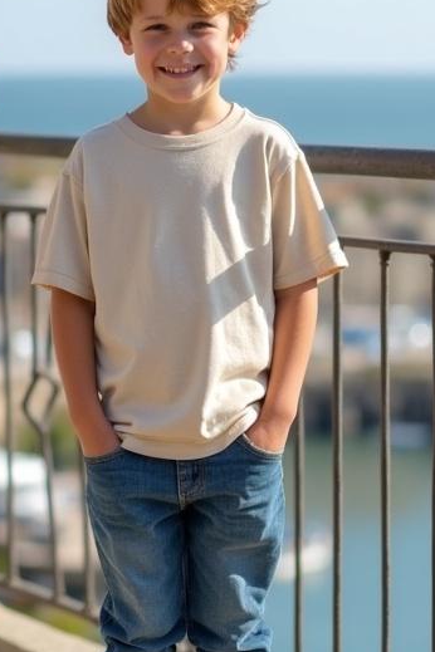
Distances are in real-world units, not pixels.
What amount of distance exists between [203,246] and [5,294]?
2962mm

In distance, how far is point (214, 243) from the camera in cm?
423

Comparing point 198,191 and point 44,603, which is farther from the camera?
point 44,603

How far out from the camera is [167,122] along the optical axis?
4302 millimetres

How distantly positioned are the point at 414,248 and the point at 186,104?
2.96ft

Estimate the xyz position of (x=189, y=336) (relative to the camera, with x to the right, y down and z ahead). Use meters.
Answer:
(-0.04, 0.02, 4.21)

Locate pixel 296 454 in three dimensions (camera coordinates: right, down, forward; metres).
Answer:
(0.16, 0.27, 5.72)

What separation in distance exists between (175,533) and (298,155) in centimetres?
64

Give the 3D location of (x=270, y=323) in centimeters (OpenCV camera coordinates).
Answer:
(8, 0, 437)

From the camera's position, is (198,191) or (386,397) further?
(386,397)

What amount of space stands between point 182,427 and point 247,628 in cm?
42

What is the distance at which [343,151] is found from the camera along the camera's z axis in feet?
17.0

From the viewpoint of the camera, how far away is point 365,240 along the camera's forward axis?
5.23 meters

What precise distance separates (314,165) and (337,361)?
430mm

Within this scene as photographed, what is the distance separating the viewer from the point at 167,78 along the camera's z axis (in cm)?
420

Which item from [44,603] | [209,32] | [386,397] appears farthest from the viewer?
[44,603]

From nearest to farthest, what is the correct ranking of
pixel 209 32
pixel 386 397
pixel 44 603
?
pixel 209 32
pixel 386 397
pixel 44 603

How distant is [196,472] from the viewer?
14.0 feet

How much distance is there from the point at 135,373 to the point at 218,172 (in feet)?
1.11

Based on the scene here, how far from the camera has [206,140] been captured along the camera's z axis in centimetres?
424

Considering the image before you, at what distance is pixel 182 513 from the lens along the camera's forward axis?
4.44 metres

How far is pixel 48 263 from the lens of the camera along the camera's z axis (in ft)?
14.4
